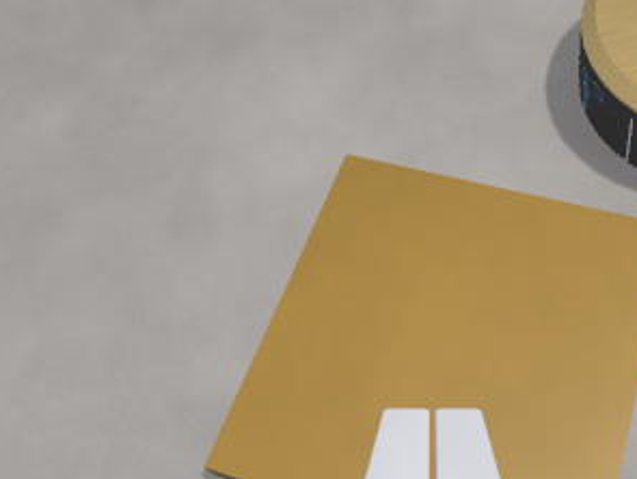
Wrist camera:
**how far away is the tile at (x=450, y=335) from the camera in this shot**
~23.2 centimeters.

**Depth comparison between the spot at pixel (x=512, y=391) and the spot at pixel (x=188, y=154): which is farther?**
The spot at pixel (x=188, y=154).

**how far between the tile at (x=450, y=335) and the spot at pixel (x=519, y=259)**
~3.0 centimeters.

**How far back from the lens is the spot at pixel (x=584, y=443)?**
~20.9 centimeters.

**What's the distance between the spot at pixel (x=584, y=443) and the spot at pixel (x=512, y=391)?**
~2.2 centimeters.

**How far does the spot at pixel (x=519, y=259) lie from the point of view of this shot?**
~23.7 centimeters.

